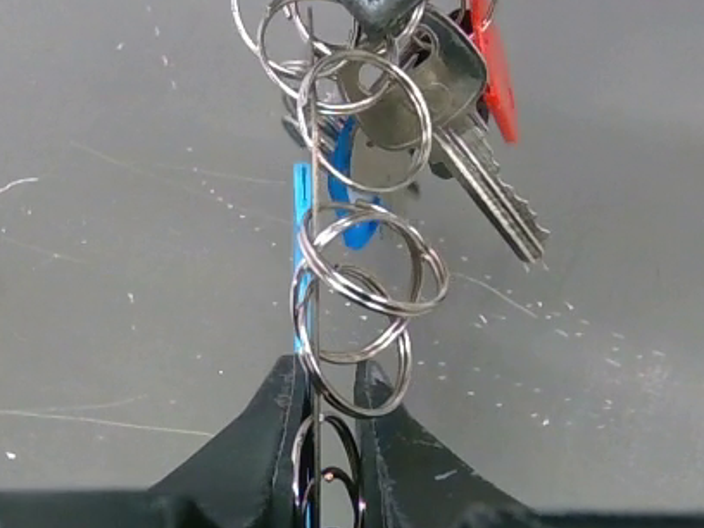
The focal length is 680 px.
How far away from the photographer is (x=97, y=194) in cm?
42.7

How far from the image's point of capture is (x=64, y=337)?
39.6cm

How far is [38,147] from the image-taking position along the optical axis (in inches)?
17.93

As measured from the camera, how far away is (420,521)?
0.207ft

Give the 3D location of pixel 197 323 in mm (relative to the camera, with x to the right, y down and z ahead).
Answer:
(-87, 34, 376)

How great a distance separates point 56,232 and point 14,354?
0.081 m

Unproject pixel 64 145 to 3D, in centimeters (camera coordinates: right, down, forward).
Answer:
(-19.4, -8.0, 45.0)

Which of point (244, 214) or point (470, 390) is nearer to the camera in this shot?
point (470, 390)

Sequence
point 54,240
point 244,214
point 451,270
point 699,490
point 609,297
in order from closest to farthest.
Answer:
point 699,490 → point 609,297 → point 451,270 → point 244,214 → point 54,240

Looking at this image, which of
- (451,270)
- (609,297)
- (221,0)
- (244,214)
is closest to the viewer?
(609,297)

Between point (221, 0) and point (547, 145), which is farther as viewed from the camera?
point (221, 0)

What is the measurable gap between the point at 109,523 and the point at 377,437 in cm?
6.8

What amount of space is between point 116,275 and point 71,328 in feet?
0.136

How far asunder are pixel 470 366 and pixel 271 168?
0.541 ft

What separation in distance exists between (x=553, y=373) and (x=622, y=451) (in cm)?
4.5

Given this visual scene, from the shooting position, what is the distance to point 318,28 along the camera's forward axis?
1.392 ft

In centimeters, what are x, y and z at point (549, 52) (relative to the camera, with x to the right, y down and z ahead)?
(10.8, -11.6, 37.8)

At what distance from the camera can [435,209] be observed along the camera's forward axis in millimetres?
362

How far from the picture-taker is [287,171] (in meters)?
0.395

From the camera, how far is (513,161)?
0.361 m

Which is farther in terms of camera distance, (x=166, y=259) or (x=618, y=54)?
(x=166, y=259)

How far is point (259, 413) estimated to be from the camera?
107 mm

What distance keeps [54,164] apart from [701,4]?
0.399 metres
